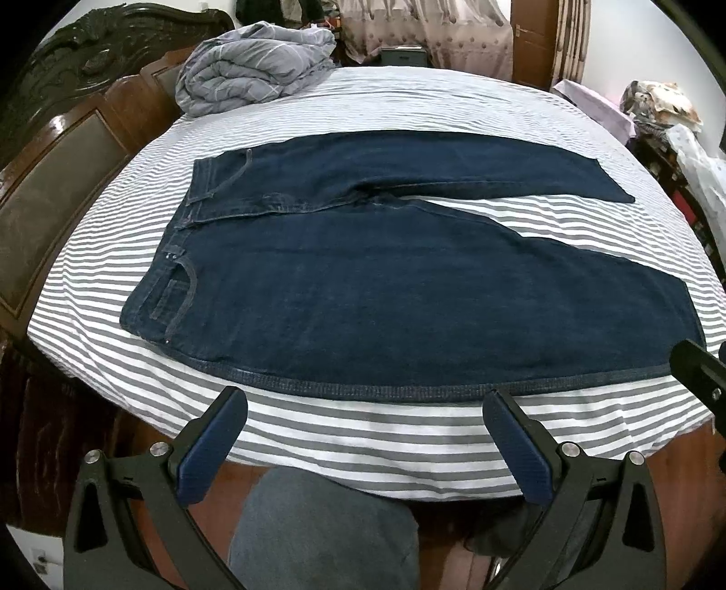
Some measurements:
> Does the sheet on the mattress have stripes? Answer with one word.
Yes
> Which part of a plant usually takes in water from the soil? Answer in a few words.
The roots
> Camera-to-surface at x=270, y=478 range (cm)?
From the lens, the surface at x=270, y=478 is about 20.1 cm away.
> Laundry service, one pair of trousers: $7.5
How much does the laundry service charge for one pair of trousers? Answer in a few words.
$7.5
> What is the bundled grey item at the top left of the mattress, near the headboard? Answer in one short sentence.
It looks like a rolled-up grey quilt.
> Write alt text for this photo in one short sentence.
A pair of dark blue jeans lies on a striped bedsheet, with black gripper fingers in the foreground.
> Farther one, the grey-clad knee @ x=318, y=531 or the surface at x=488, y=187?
Of the grey-clad knee @ x=318, y=531 and the surface at x=488, y=187, the more remote from the camera is the surface at x=488, y=187.
